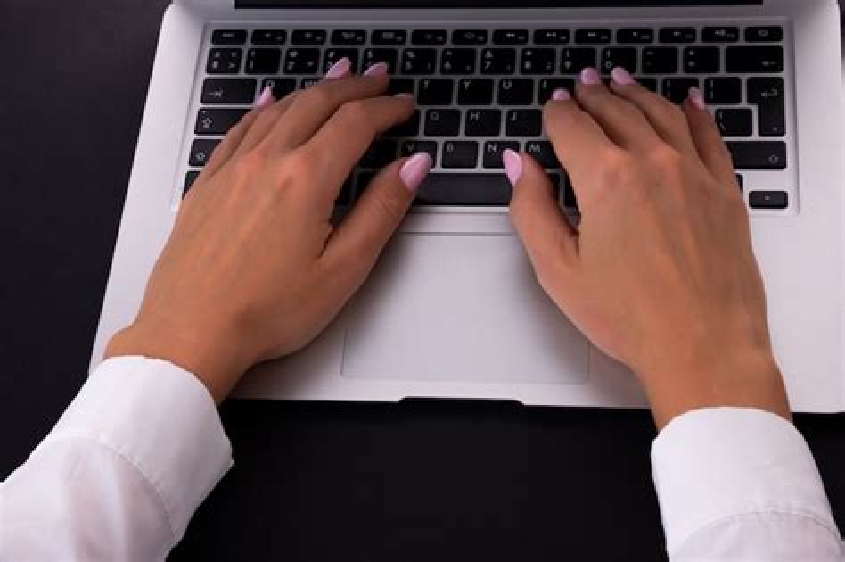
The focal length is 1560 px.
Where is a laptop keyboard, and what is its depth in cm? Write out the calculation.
Location: (505, 95)
Edge pixels: (200, 90), (783, 95)
Size in pixels = √((783 - 200)² + (95 - 90)²) = 583 px
Actual size ≈ 27.2 cm
Depth = focal length × actual size / size in pixels = 1560 × 27.2 / 583 = 72.8 cm
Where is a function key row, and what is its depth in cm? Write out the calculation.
Location: (496, 36)
Edge pixels: (213, 36), (779, 36)
Size in pixels = 779 - 213 = 566 px
Actual size ≈ 27.1 cm
Depth = focal length × actual size / size in pixels = 1560 × 27.1 / 566 = 74.7 cm
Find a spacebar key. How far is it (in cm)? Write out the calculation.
Location: (464, 190)
Edge pixels: (418, 191), (510, 190)
Size in pixels = √((510 - 418)² + (191 - 190)²) = 92 px
Actual size ≈ 4.2 cm
Depth = focal length × actual size / size in pixels = 1560 × 4.2 / 92 = 71.2 cm
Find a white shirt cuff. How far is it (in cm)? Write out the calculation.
Location: (154, 429)
Edge pixels: (90, 377), (216, 482)
Size in pixels = √((216 - 90)² + (482 - 377)²) = 164 px
Actual size ≈ 6.8 cm
Depth = focal length × actual size / size in pixels = 1560 × 6.8 / 164 = 64.7 cm
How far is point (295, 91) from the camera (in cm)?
74.1
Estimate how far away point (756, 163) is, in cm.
69.7
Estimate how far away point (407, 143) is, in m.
0.723
